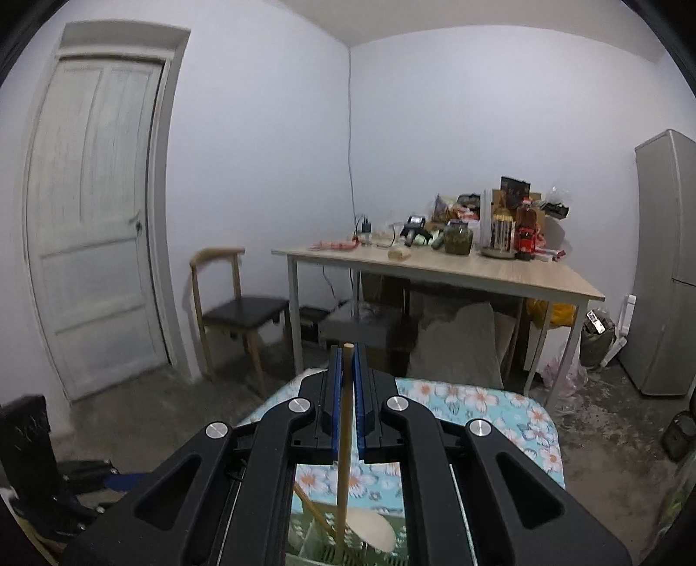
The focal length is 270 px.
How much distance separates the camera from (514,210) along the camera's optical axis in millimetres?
1317

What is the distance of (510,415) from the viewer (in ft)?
1.375

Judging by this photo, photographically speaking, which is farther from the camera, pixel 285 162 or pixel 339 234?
pixel 339 234

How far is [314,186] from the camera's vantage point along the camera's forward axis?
1968 millimetres

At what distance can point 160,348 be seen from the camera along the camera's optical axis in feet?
4.501

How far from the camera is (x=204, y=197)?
124.8 centimetres

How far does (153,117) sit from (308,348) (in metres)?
1.795

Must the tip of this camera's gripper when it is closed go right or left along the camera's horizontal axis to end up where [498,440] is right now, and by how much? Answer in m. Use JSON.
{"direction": "right", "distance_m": 0.045}

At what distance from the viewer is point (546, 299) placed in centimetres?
59.9

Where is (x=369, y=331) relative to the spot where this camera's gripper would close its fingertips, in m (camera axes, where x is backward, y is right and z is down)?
(-1.024, 0.104, 0.151)

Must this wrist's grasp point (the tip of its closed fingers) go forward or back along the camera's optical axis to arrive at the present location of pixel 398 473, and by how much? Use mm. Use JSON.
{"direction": "forward", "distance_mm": 209}

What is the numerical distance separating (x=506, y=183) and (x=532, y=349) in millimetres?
990

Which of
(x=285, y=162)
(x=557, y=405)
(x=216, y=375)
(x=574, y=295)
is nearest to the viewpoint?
(x=574, y=295)

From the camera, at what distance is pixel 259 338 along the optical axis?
1.736 m

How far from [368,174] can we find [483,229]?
1.419 m

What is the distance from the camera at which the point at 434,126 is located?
5.883 feet

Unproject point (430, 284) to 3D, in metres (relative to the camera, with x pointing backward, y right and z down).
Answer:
(-1.786, 0.593, -0.024)

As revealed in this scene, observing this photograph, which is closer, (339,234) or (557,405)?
(557,405)

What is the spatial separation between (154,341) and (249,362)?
0.641 m

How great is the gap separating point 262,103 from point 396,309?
1548 millimetres

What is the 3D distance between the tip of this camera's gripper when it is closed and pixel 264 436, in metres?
0.067

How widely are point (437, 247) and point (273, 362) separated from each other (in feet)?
3.801

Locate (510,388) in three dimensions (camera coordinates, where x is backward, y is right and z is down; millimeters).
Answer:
(-1225, 930, 563)

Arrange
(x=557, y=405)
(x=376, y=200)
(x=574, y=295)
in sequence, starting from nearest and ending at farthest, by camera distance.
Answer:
(x=574, y=295), (x=557, y=405), (x=376, y=200)

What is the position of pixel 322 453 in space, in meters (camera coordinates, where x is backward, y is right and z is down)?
(-0.068, -0.007, 0.049)

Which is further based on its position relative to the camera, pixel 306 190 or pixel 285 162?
pixel 306 190

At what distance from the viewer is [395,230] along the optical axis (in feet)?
4.924
